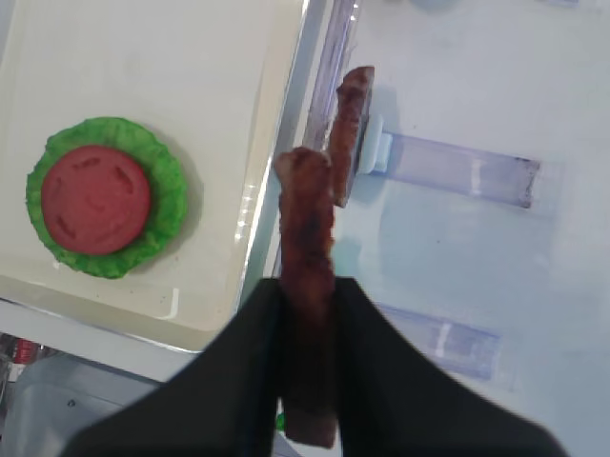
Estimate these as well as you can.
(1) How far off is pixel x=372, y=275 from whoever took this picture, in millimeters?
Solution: 342 mm
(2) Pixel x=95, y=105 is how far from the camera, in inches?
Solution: 14.6 in
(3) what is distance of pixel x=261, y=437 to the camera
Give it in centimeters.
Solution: 7.6 cm
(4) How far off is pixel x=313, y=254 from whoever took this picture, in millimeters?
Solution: 104 mm
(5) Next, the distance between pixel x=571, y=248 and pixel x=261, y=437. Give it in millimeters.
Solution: 312 mm
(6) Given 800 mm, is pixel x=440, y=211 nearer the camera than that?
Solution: yes
